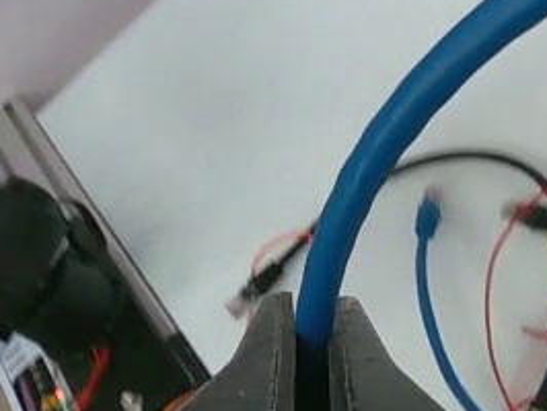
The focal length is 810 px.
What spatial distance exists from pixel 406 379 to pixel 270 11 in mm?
588

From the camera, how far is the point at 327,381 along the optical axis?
0.103 metres

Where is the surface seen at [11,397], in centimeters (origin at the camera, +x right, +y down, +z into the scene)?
(-18.5, 13.6, 57.5)

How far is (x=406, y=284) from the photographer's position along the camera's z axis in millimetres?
461

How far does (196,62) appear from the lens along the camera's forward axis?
2.207 ft

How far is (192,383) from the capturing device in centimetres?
50.0

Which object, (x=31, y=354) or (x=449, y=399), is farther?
(x=31, y=354)

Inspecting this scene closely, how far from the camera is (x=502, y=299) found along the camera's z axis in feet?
1.394

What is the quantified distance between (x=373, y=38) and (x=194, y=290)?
8.70 inches

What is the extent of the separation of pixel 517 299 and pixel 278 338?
0.332 meters

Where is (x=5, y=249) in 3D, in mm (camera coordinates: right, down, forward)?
(-151, 25, 462)

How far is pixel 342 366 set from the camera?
0.341 ft

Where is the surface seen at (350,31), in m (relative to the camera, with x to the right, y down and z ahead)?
(0.058, -0.129, 0.598)

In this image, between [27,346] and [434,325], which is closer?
[434,325]

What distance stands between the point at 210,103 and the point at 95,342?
0.208 metres

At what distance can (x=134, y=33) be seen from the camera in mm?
740

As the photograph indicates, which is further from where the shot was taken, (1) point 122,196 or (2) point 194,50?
(2) point 194,50

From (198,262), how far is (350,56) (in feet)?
0.605

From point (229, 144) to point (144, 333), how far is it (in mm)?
154

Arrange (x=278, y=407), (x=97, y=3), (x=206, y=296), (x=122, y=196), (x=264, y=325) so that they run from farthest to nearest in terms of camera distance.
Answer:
1. (x=97, y=3)
2. (x=122, y=196)
3. (x=206, y=296)
4. (x=264, y=325)
5. (x=278, y=407)

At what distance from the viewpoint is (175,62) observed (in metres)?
0.686

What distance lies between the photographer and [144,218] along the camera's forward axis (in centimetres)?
60.5

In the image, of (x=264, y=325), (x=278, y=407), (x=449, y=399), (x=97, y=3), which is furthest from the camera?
(x=97, y=3)
